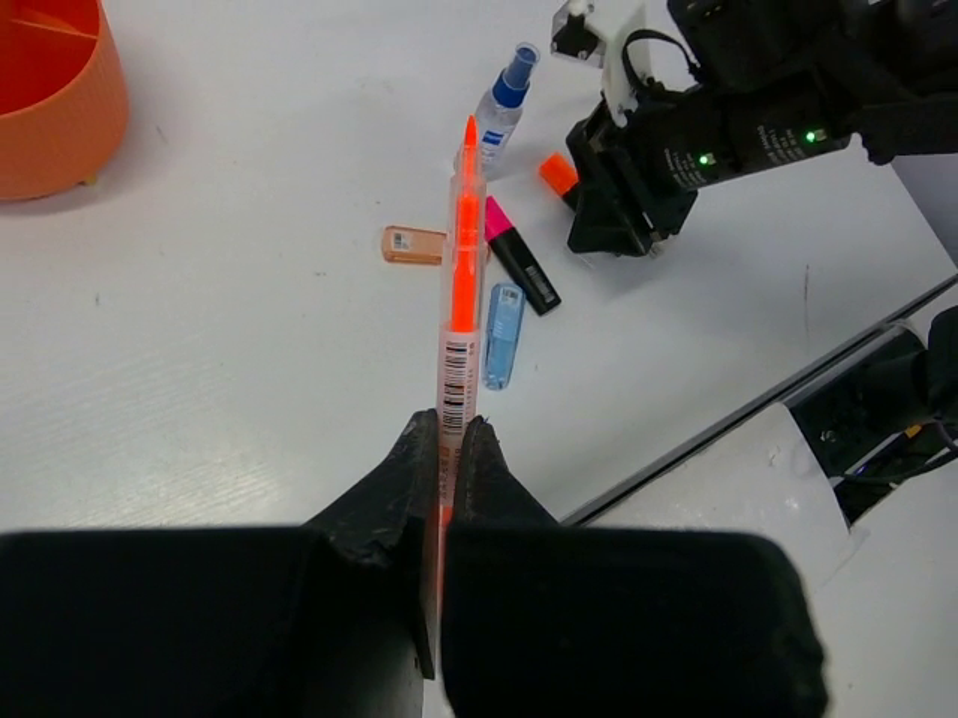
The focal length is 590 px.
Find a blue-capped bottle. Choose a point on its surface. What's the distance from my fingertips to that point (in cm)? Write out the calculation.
Where the fingertips would meet: pixel (454, 430), depth ≈ 14.9 cm
Blue-capped bottle: pixel (500, 105), depth ≈ 41.2 cm
Ahead = object depth - fingertip depth = 41.2 - 14.9 = 26.3 cm
Right of the fingertips ≈ 2.1 cm
Down from the fingertips ≈ -19.9 cm
Straight-line distance = sqrt(ahead^2 + right^2 + down^2) = sqrt(26.3^2 + 2.1^2 + (-19.9)^2) = 33.0 cm
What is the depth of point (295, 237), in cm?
43.1
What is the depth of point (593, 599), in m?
0.032
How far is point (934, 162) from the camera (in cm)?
67.5
